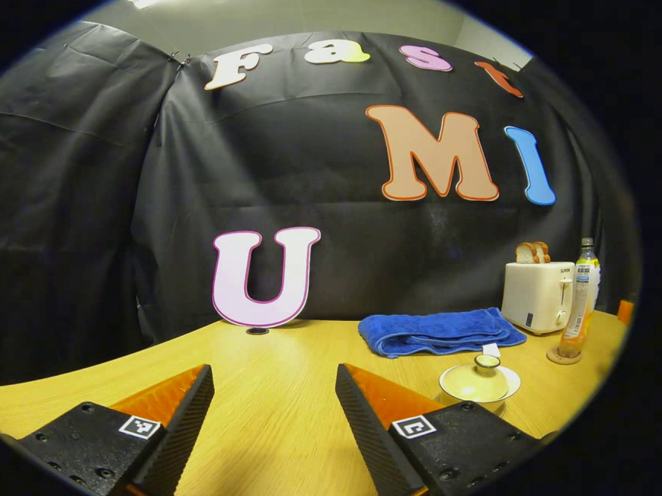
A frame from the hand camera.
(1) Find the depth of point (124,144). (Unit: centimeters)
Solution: 61.6 centimeters
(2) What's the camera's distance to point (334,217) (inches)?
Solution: 27.0 inches
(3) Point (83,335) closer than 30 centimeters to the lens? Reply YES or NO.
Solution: NO
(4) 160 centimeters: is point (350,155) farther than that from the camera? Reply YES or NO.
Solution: NO
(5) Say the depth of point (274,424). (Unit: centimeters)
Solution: 18.5 centimeters
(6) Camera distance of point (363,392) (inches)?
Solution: 4.1 inches
